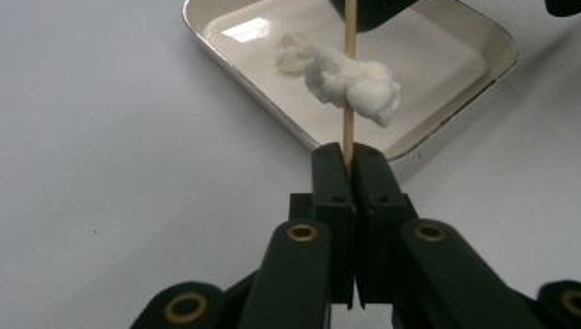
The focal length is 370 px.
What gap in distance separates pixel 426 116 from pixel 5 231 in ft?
0.621

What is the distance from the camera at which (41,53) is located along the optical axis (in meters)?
0.197

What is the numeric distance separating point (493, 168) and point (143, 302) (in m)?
0.162

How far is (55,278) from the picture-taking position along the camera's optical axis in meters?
0.133

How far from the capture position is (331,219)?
7.5 cm

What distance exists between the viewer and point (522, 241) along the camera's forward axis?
15.3 centimetres

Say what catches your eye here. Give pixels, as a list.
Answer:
- thin wooden skewer [351,51]
- white tray [446,114]

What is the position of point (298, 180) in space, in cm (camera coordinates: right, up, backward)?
(0.4, -0.7, -16.3)

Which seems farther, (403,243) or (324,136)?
(324,136)

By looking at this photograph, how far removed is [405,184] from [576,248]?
0.077m

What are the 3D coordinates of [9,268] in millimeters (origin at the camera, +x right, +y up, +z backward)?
(-99, -37, -134)

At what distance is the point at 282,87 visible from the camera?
19.2cm

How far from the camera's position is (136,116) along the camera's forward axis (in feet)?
0.582

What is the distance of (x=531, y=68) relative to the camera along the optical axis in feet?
0.722

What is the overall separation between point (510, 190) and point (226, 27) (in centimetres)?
17.6

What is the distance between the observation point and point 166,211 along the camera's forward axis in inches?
5.93

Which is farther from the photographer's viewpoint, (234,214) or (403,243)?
(234,214)

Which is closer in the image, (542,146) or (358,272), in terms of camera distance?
(358,272)
